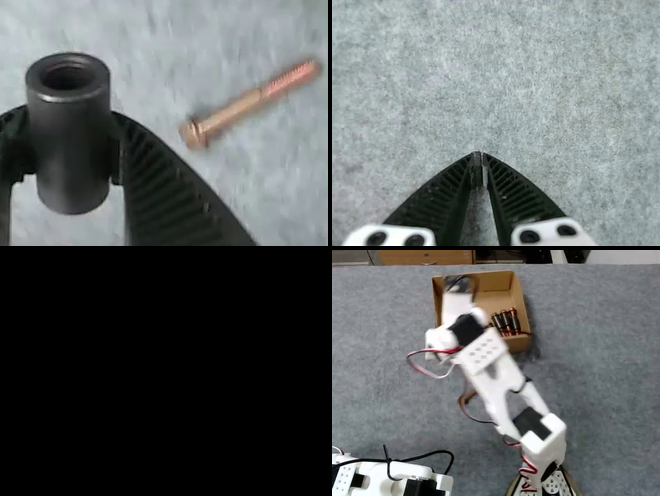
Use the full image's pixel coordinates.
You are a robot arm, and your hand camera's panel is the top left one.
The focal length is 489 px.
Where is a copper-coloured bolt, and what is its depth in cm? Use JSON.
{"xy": [254, 102], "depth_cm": 23.8}
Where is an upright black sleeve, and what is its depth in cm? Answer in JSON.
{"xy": [68, 100], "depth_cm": 10.9}
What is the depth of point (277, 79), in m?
0.235
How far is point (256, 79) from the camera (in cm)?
24.0
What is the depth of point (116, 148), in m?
0.123
